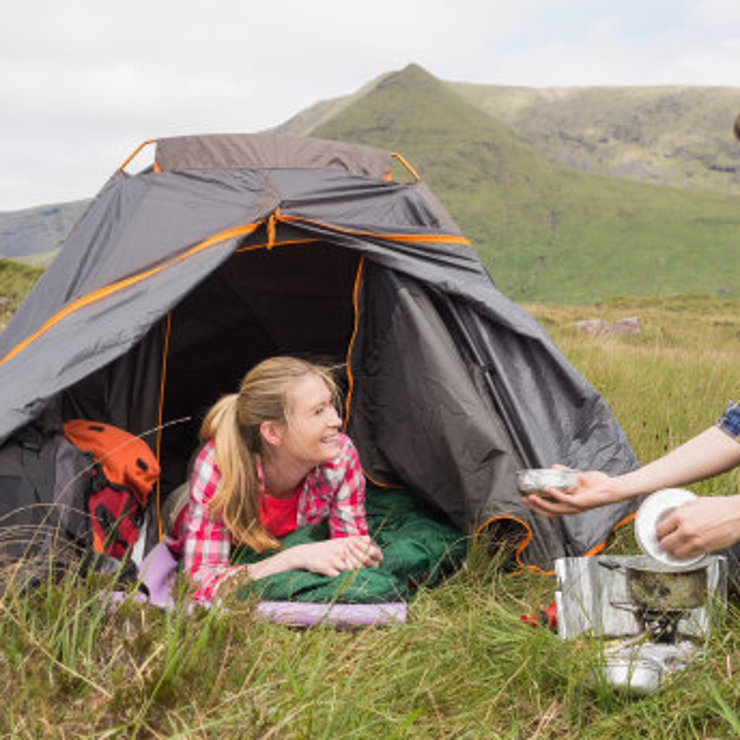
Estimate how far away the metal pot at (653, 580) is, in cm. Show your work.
Opposite edges: (598, 562), (708, 571)
True span ≈ 33.3 cm
Apparent span = √((708 - 598)² + (571 - 562)²) = 110 px
Focal length ≈ 870 px
Distance from the camera = focal length × true span / apparent span = 870 × 33.3 / 110 = 263.4 cm
